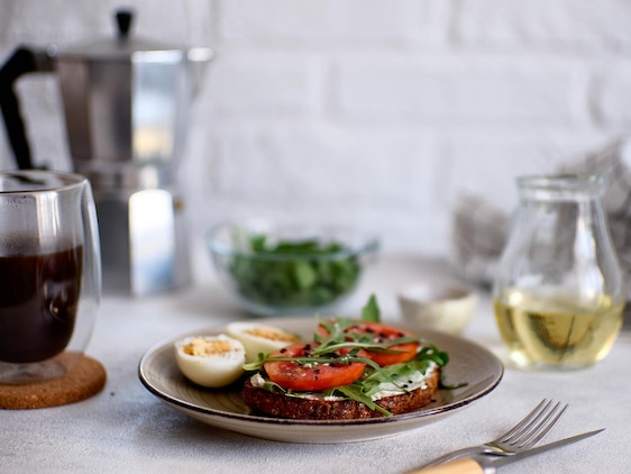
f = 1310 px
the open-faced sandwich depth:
75.3 cm
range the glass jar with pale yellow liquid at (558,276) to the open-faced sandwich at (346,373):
20.7 cm
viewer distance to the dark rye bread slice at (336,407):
74.2 cm
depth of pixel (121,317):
102.1 cm
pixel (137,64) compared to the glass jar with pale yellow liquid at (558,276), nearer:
The glass jar with pale yellow liquid at (558,276)
